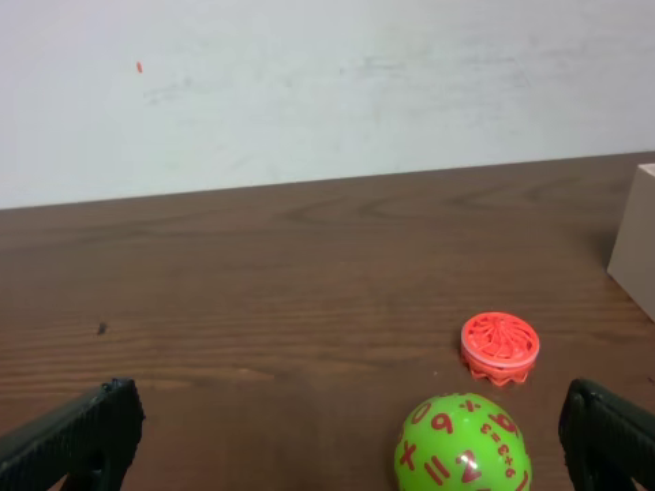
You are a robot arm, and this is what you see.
1. How far away does the orange disc at x=501, y=347 sit from the point where this was shot?
A) 17.0 cm
B) 9.8 cm
C) 5.6 cm
D) 29.5 cm
D) 29.5 cm
2. how much behind pixel x=339, y=415 is pixel x=306, y=188
A) 30.6 cm
B) 21.1 cm
A) 30.6 cm
3. Camera-to-green number ball at x=463, y=443 range?
A) 7.7 cm
B) 19.6 cm
C) 12.3 cm
D) 31.3 cm
B) 19.6 cm
4. Relative to pixel x=557, y=362, how far back does pixel x=100, y=281 sit?
A) 31.0 cm
B) 14.5 cm
B) 14.5 cm
5. please estimate depth for pixel x=489, y=280
A) 168.3 cm
B) 81.3 cm
C) 348.4 cm
D) 39.3 cm
D) 39.3 cm
